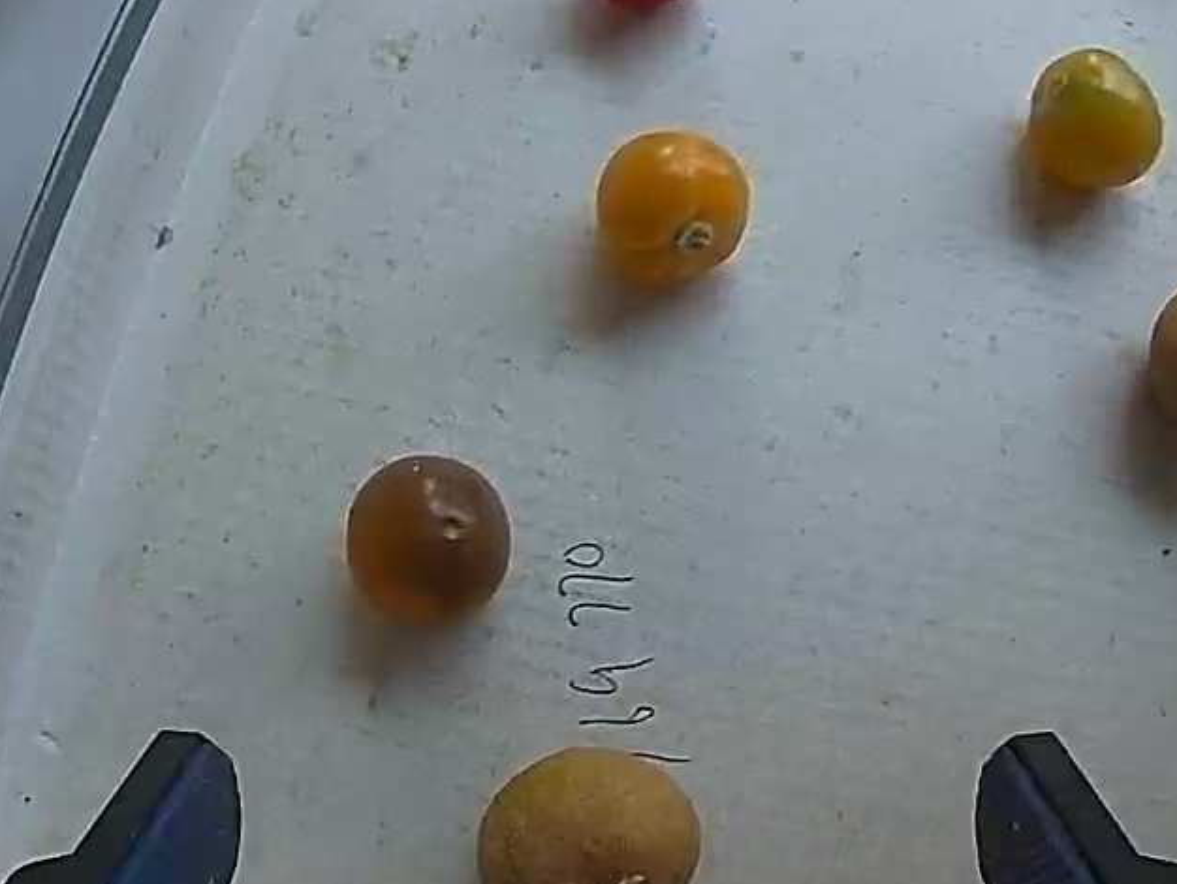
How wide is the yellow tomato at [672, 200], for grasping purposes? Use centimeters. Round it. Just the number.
2
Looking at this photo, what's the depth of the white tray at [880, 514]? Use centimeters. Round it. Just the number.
16
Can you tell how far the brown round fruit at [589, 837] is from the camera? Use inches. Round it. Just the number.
5
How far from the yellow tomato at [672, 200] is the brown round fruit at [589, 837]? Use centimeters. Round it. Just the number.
8
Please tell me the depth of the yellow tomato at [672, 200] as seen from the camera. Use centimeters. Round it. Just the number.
16
